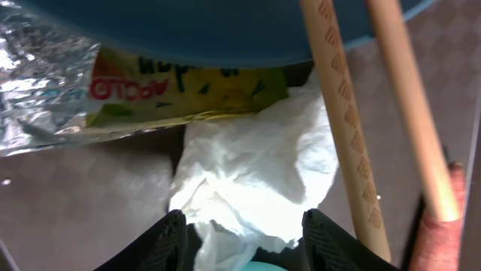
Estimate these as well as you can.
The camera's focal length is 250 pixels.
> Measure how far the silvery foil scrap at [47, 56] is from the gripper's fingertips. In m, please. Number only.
0.093
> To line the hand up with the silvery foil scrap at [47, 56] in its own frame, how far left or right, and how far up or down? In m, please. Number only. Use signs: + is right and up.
[-0.069, 0.060]
